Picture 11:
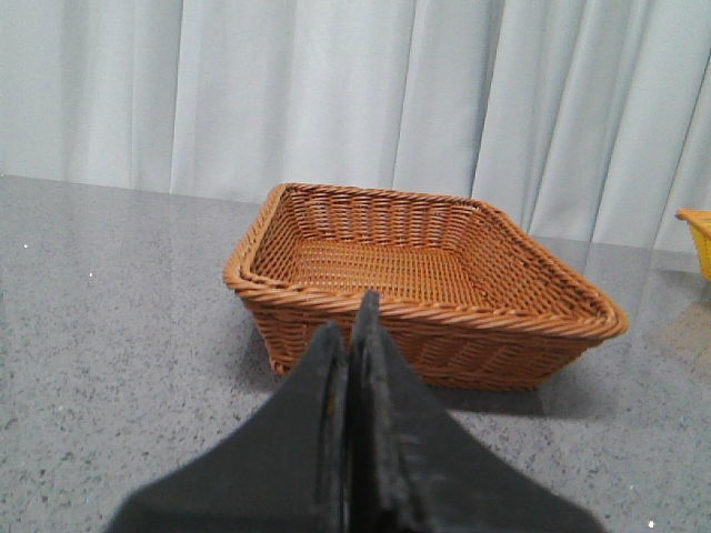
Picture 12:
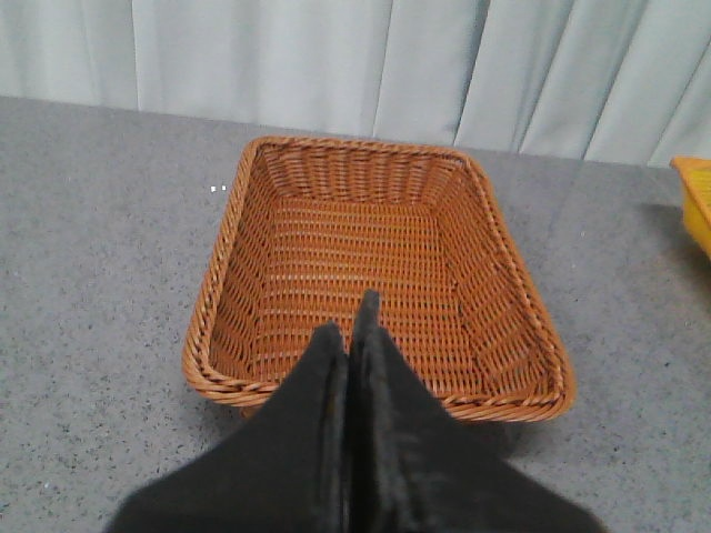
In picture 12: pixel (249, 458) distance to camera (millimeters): 67
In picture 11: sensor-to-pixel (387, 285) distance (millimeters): 489
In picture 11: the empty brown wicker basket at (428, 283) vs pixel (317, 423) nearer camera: pixel (317, 423)
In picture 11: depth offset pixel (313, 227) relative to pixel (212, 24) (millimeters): -107
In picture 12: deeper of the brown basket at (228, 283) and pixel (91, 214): pixel (91, 214)
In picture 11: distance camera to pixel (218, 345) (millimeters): 369
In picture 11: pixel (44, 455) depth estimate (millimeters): 250
